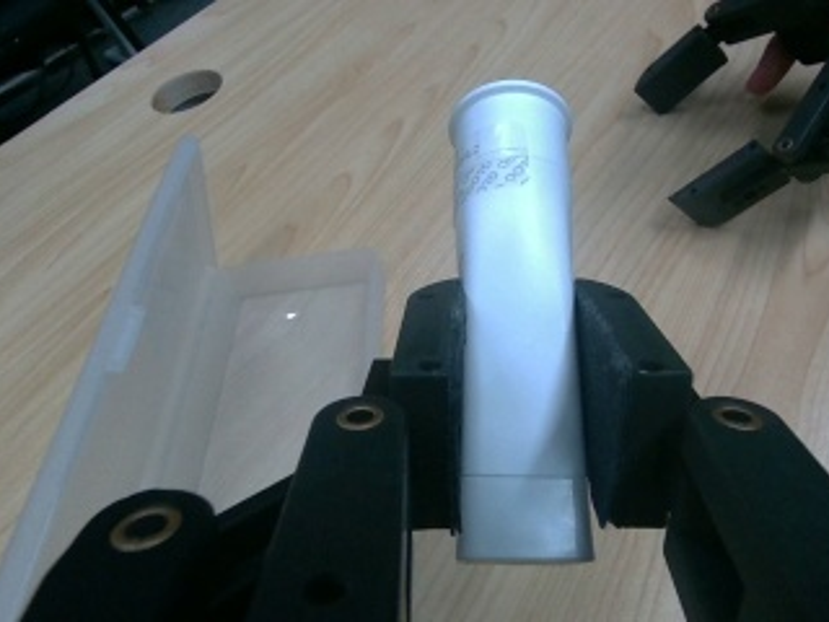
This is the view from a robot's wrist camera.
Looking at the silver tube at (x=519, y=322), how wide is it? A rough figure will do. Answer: About 2 centimeters
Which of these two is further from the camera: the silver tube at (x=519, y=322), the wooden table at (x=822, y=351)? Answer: The wooden table
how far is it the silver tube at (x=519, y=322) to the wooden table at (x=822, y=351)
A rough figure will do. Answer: About 16 centimeters
